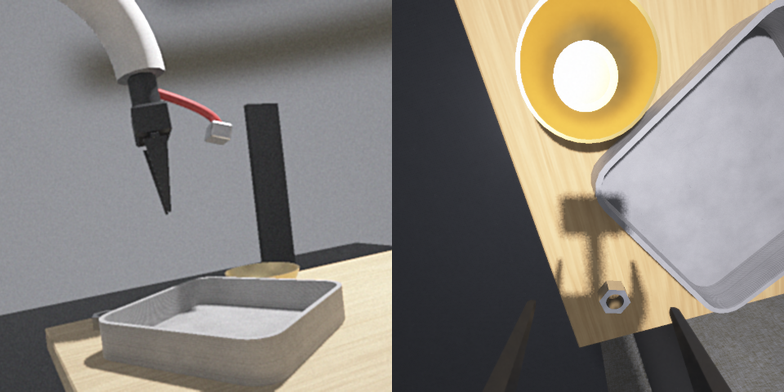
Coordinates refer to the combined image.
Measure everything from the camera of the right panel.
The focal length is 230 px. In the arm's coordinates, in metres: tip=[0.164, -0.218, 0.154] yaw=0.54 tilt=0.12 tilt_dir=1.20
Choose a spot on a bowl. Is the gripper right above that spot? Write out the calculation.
Bowl: pixel (588, 66)
Going straight down, the gripper lands at: (582, 211)
Gap right in the picture ≈ 0.001 m
Gap up in the picture ≈ 0.140 m
Picture right, in the arm's axes = (cos(yaw), sin(yaw)) = (cos(0.54), sin(0.54)) = (0.858, 0.514)
Picture up, in the arm's axes = (-sin(yaw), cos(yaw)) = (-0.514, 0.858)
Move = gap right * picture right + gap up * picture up = 0.001 * (0.858, 0.514) + 0.140 * (-0.514, 0.858) = (-0.071, 0.121) m
Target = tip + move = (0.164, -0.218) + (-0.071, 0.121) = (0.093, -0.097) m
Distance to move = sqrt((-0.071)^2 + 0.121^2) = 0.140 m
Lined up (within 0.02 m)? 0.140 >= 0.02, so no
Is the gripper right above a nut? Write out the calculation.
Nut: pixel (616, 302)
Going straight down, the gripper lands at: (582, 211)
Gap right in the picture ≈ 0.042 m
Gap up in the picture ≈ -0.114 m
Picture right, in the arm's axes = (cos(yaw), sin(yaw)) = (cos(0.54), sin(0.54)) = (0.858, 0.514)
Picture up, in the arm's axes = (-sin(yaw), cos(yaw)) = (-0.514, 0.858)
Move = gap right * picture right + gap up * picture up = 0.042 * (0.858, 0.514) + (-0.114) * (-0.514, 0.858) = (0.095, -0.076) m
Target = tip + move = (0.164, -0.218) + (0.095, -0.076) = (0.259, -0.294) m
Distance to move = sqrt(0.095^2 + (-0.076)^2) = 0.122 m
Lined up (within 0.02 m)? 0.122 >= 0.02, so no
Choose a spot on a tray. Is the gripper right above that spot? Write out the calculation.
Tray: pixel (737, 159)
Going straight down, the gripper lands at: (582, 211)
Gap right in the picture ≈ 0.159 m
Gap up in the picture ≈ 0.059 m
Picture right, in the arm's axes = (cos(yaw), sin(yaw)) = (cos(0.54), sin(0.54)) = (0.858, 0.514)
Picture up, in the arm's axes = (-sin(yaw), cos(yaw)) = (-0.514, 0.858)
Move = gap right * picture right + gap up * picture up = 0.159 * (0.858, 0.514) + 0.059 * (-0.514, 0.858) = (0.106, 0.132) m
Target = tip + move = (0.164, -0.218) + (0.106, 0.132) = (0.270, -0.086) m
Distance to move = sqrt(0.106^2 + 0.132^2) = 0.169 m
Lined up (within 0.02 m)? 0.169 >= 0.02, so no
